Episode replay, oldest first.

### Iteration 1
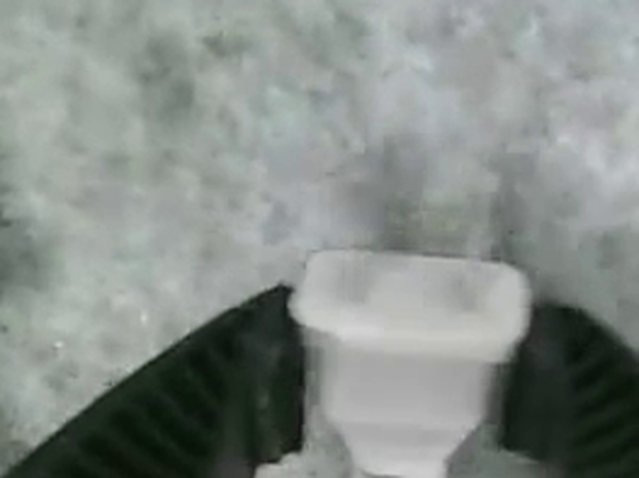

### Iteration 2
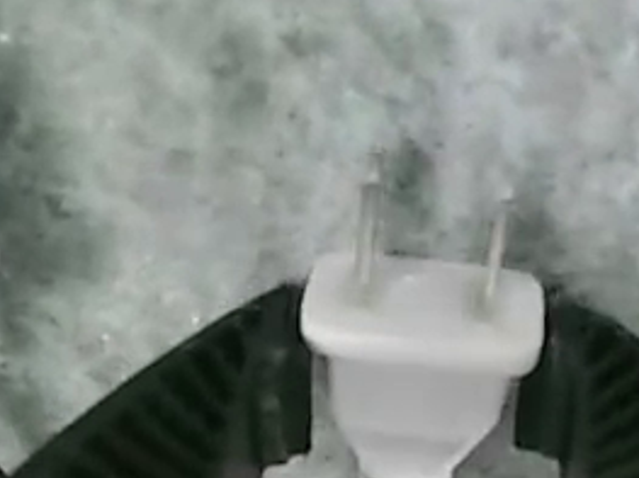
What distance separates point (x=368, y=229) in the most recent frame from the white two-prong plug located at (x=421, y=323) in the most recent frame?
1.2 centimeters
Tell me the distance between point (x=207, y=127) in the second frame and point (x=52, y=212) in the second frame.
2.0 centimeters
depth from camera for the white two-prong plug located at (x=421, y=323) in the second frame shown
11.5 centimeters
